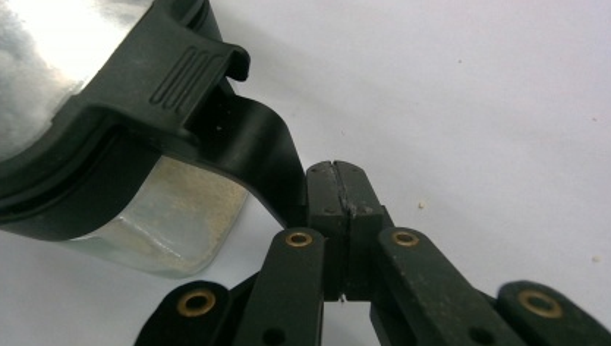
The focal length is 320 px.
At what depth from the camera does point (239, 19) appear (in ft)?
0.654

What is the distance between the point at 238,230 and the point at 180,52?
8.8 centimetres

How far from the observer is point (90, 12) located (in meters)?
0.074

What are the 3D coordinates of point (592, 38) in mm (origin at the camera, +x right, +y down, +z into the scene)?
(150, -70, 164)

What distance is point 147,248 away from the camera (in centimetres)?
13.9

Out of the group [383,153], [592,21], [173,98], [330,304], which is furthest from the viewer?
[592,21]

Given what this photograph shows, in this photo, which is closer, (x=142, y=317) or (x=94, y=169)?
(x=94, y=169)

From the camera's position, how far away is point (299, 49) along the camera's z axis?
0.183 meters

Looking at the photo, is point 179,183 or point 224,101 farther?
point 179,183

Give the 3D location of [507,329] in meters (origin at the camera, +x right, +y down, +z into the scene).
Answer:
(0.030, 0.023, 0.047)

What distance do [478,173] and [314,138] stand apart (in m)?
0.075

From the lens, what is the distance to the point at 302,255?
0.064 metres

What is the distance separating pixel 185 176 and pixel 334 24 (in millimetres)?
123

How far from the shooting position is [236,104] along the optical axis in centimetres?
7.2

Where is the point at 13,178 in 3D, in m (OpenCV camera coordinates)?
(-0.052, 0.001, 0.057)

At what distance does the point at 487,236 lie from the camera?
12.6cm

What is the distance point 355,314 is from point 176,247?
0.261 ft

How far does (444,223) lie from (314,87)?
0.305ft

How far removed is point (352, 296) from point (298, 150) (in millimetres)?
86

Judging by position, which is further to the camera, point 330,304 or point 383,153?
point 383,153

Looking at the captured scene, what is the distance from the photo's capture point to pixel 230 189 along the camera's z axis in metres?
0.147

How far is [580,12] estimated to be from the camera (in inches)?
6.83

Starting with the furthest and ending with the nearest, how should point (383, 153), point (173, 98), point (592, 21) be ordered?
point (592, 21)
point (383, 153)
point (173, 98)
